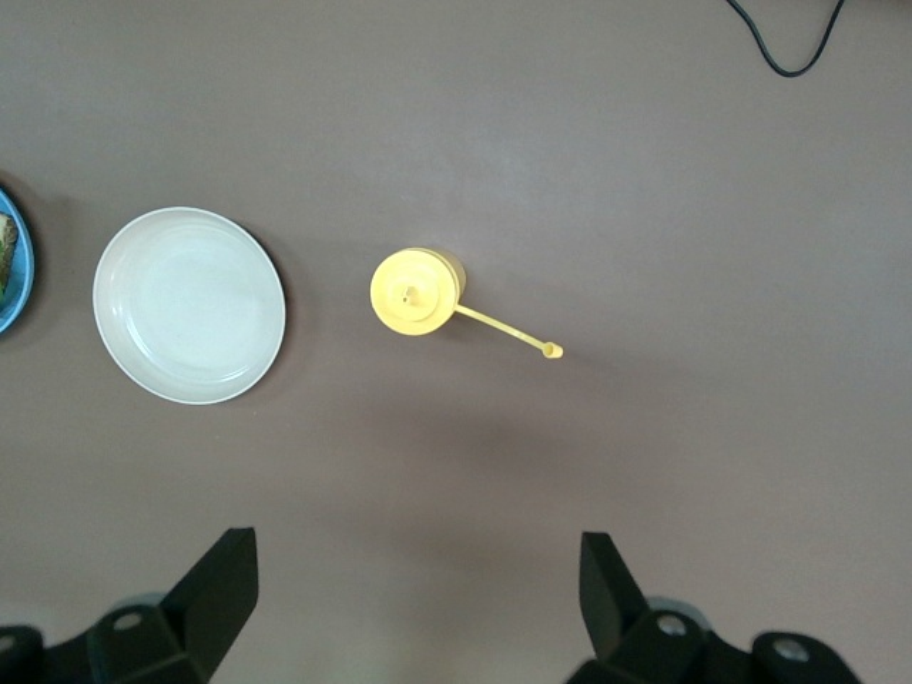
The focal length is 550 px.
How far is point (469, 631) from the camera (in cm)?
61.7
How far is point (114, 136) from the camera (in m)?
0.549
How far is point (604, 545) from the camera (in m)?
0.138
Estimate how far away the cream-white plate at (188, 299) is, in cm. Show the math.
True size ≈ 19.7 cm
Edge pixels: (188, 208), (188, 402)
Size in the image = 402 − 208 = 194 px
Distance from the camera = focal length × true size / size in the image = 550 × 19.7 / 194 = 55.9 cm
